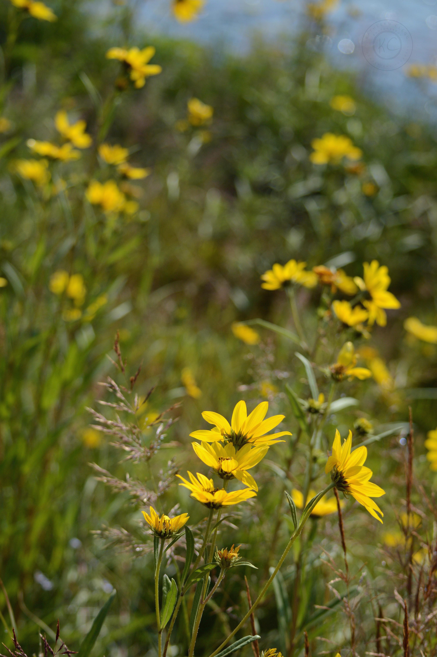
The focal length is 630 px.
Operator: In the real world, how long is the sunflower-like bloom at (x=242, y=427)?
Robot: 7 cm.
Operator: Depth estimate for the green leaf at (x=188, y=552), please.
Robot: 40 cm.
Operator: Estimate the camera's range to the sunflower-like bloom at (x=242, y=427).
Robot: 43 cm.
